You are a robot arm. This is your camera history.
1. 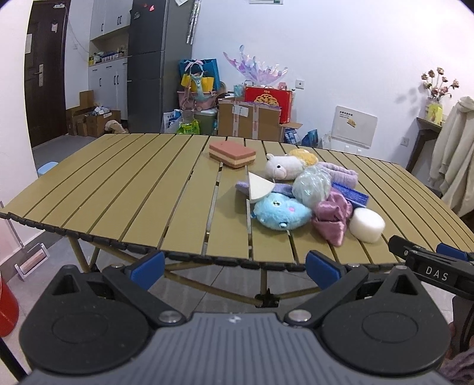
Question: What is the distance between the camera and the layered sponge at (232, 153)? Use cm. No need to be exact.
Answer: The depth is 50 centimetres.

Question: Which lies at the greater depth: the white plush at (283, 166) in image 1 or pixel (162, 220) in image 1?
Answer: Probably the white plush at (283, 166) in image 1.

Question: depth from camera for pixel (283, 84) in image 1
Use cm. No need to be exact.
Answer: About 191 centimetres from the camera.

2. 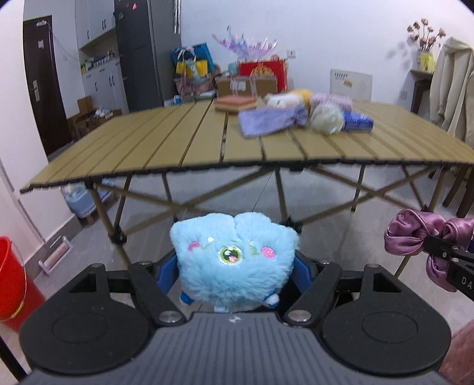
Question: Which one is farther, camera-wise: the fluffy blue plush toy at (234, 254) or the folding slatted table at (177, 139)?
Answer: Probably the folding slatted table.

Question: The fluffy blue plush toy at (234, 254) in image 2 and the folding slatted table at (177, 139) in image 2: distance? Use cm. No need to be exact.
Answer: About 33 centimetres, straight-line.

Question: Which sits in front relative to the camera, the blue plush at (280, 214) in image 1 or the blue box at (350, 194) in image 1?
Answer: The blue plush is closer.

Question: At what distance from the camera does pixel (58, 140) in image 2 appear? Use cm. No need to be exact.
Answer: 236 centimetres or so.

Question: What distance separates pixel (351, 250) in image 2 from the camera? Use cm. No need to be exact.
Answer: Pixel (351, 250) in image 2 sits about 75 centimetres away.

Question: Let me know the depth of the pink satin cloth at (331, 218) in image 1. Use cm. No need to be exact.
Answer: I'd estimate 28 centimetres.

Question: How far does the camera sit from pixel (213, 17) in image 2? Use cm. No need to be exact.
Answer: Somewhere near 178 centimetres.

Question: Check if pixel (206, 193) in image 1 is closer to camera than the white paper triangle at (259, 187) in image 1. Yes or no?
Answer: No

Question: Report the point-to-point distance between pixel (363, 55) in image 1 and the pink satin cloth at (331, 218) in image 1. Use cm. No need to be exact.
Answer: It's about 211 centimetres.

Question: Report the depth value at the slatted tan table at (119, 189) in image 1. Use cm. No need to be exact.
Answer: I'd estimate 38 centimetres.

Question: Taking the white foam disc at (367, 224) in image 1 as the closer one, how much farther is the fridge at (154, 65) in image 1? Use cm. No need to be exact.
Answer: About 147 centimetres further away.

